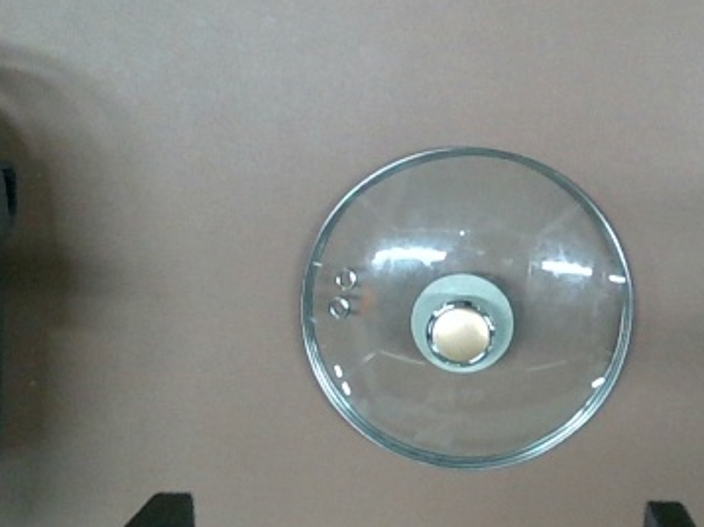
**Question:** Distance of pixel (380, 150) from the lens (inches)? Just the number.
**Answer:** 21.5

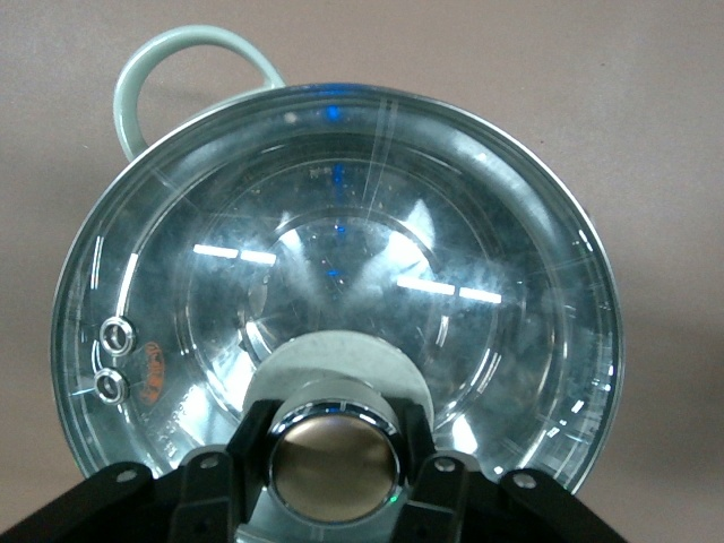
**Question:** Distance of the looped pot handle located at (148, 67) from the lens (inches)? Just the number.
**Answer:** 6.7

